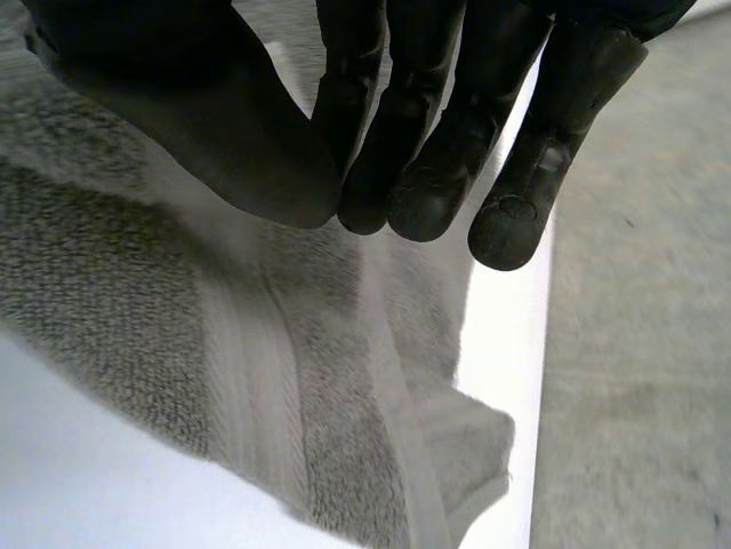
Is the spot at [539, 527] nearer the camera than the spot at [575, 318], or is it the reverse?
spot at [539, 527]
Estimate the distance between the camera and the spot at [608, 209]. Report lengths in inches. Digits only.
24.8
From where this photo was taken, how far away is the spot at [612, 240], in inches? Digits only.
23.8
